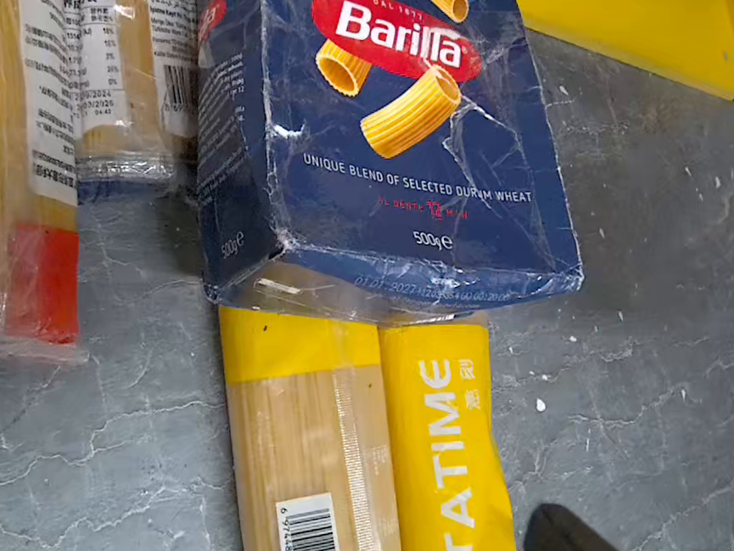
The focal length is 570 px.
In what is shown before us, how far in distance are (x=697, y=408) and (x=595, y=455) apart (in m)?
0.129

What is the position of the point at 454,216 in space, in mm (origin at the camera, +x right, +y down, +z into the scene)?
(32, -22, 234)

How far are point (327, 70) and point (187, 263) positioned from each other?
0.105 m

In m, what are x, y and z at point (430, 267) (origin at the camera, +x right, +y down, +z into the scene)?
(0.020, -0.004, 0.213)

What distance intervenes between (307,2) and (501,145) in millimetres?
101

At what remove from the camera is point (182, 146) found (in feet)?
0.761

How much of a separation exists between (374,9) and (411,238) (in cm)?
9.6

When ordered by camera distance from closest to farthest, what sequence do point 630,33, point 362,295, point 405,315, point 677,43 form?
point 362,295
point 405,315
point 630,33
point 677,43

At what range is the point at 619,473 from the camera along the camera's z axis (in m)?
0.424

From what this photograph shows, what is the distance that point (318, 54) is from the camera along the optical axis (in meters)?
0.217

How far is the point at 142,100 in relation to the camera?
0.723 feet

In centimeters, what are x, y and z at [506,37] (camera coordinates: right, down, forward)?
(6.2, -10.4, 27.7)

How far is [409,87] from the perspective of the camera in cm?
24.2

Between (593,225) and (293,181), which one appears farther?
(593,225)

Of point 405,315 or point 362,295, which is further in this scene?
point 405,315

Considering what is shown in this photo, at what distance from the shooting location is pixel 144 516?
0.753ft

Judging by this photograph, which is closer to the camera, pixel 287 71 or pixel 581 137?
pixel 287 71

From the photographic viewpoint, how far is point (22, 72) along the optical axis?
17.6cm

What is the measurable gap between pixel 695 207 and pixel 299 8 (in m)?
0.454

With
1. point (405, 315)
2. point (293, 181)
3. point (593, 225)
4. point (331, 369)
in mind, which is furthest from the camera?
point (593, 225)

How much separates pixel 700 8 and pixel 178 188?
0.589 m

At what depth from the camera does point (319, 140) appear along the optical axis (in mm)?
205

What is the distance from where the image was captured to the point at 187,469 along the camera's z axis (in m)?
0.243
